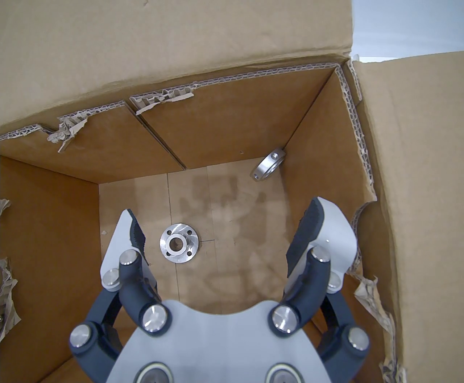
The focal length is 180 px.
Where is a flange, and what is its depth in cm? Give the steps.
Pixel: (179, 239)
Opposite edges: (169, 226), (189, 259)
Size in pixels = √((189 − 169)² + (259 − 226)²) = 39 px
True size ≈ 5.5 cm
Depth = focal length × true size / size in pixels = 180 × 5.5 / 39 = 25.4 cm
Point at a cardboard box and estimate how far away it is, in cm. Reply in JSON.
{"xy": [269, 76], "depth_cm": 11.1}
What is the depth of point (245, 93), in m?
0.126
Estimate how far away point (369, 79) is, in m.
0.104
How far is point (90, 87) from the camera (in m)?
0.107
